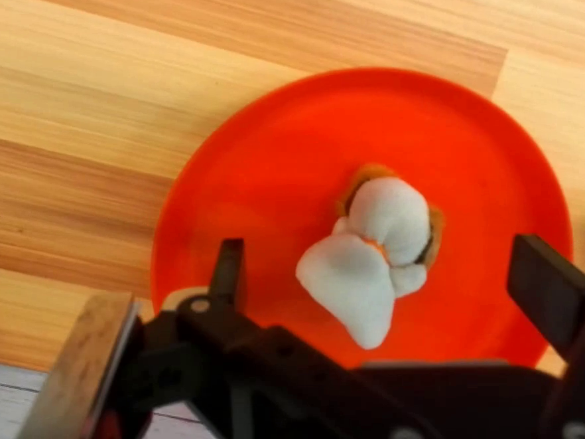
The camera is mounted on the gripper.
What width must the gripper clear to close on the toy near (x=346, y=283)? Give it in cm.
Best guess: 5.9 cm.
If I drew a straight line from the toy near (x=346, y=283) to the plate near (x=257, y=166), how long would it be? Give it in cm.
Roughly 6.6 cm.
